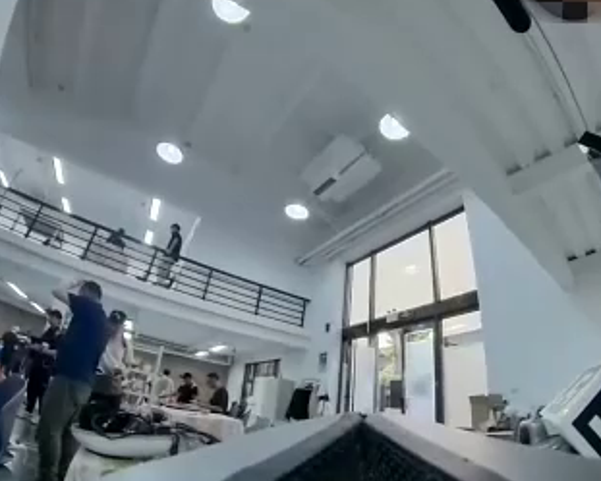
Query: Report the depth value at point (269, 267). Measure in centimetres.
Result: 748.5 cm
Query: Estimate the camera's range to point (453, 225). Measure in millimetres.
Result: 4859 mm
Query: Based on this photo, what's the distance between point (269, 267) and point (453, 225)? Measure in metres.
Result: 4.529 m
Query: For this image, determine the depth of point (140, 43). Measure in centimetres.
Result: 454.4 cm
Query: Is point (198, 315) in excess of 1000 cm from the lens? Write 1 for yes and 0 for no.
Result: 0
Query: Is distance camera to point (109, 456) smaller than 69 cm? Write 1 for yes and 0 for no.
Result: 0
